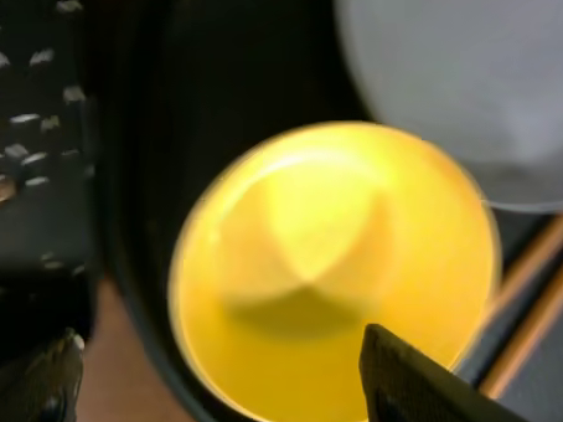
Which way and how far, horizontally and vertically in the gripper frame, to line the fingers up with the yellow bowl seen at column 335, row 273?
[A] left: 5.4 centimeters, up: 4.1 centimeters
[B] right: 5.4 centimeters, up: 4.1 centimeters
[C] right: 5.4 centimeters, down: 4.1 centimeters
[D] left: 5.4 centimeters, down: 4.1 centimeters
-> [C] right: 5.4 centimeters, down: 4.1 centimeters
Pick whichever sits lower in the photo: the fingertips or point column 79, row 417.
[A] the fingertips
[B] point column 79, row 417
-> [B] point column 79, row 417
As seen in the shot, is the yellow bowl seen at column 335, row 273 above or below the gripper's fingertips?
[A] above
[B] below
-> [A] above
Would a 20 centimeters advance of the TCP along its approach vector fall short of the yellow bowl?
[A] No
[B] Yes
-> [A] No
